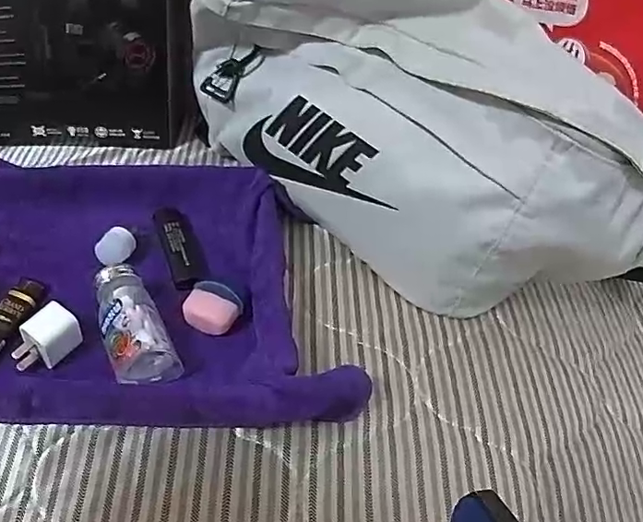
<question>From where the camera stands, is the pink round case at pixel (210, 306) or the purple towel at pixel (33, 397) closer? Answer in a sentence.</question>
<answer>The purple towel is closest.</answer>
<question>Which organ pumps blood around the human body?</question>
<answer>The heart</answer>
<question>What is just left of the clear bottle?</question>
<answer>It is a white charger plug with metal prongs.</answer>
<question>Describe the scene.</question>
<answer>Several small items, including a clear bottle and a charger plug, lie on a purple cloth spread over striped, quilted bedding. A pale Nike bag rests beside the cloth, with a black box at the top left and something red at the top right. A dark blue and black object is partly visible at the bottom edge.</answer>
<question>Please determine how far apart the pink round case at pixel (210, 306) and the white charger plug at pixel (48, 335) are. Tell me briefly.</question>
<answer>Looks like 10 cm.</answer>
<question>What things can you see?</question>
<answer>I can see a pale Nike bag, a purple cloth, a small clear bottle, a white charger plug, a pink and blue item, a black tube, a small dark bottle, a small white item, a black box and striped bedding.</answer>
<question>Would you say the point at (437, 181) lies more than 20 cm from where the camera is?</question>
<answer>yep</answer>
